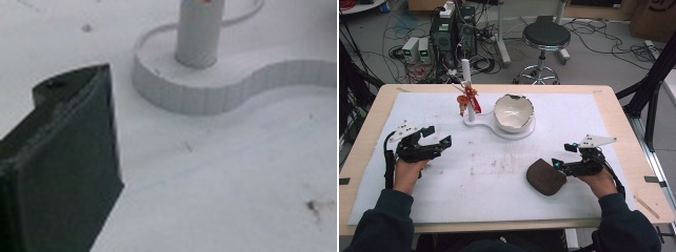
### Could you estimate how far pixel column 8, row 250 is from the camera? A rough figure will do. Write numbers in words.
Seven centimetres.

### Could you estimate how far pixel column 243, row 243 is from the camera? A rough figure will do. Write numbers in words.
Twenty centimetres.

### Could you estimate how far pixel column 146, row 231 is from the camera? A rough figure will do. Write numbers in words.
Twenty centimetres.

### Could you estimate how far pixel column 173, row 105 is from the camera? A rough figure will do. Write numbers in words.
Twenty-five centimetres.

